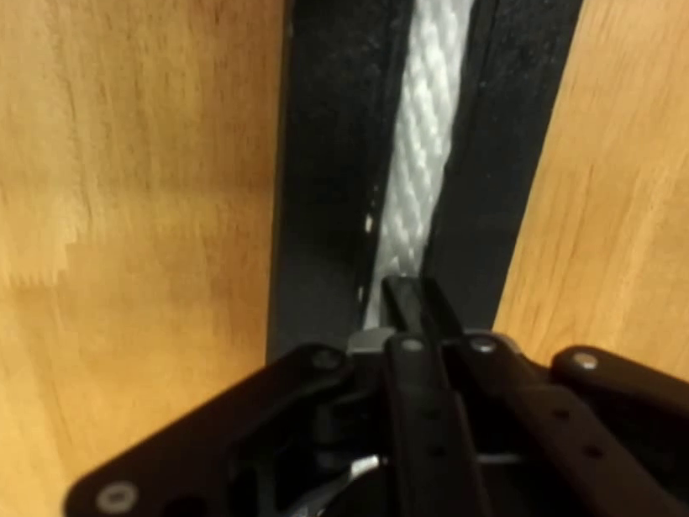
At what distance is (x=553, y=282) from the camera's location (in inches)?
10.31

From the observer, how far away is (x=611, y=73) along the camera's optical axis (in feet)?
0.718

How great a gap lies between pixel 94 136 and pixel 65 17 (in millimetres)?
36

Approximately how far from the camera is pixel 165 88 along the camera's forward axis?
19.0cm

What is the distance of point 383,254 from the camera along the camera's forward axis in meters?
0.166

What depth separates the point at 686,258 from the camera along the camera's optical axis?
0.270 metres

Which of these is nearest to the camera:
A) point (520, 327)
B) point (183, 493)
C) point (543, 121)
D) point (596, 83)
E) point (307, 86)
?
point (183, 493)

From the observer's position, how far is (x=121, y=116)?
0.191 metres

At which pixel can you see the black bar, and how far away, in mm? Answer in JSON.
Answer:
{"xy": [334, 160], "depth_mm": 148}

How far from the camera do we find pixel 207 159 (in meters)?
0.204

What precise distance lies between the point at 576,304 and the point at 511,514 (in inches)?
7.85

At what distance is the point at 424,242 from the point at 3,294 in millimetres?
151

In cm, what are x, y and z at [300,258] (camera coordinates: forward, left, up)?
(16.1, 1.2, 0.0)

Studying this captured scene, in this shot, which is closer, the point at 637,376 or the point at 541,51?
the point at 637,376

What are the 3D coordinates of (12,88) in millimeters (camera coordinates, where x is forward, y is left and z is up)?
(180, 100, 51)

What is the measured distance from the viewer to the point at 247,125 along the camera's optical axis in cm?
20.1

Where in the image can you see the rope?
[423,134]

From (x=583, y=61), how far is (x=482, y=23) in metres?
0.090

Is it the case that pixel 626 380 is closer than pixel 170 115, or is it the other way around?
pixel 626 380
